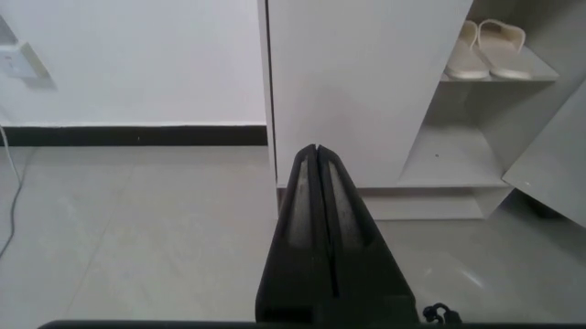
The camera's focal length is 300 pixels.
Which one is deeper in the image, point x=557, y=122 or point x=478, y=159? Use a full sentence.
Of point x=478, y=159 and point x=557, y=122, the camera is farther from point x=478, y=159.

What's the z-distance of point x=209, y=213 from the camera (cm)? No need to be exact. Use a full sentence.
Point x=209, y=213 is at a depth of 77 centimetres.

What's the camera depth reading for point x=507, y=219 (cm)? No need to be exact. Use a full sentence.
Point x=507, y=219 has a depth from the camera of 78 centimetres.

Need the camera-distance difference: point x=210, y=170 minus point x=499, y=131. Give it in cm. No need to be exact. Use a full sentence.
Relative to point x=499, y=131, point x=210, y=170 is further back by 16 centimetres.

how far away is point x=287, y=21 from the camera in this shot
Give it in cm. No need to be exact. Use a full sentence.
The range from the camera to point x=287, y=21 is 39 centimetres.

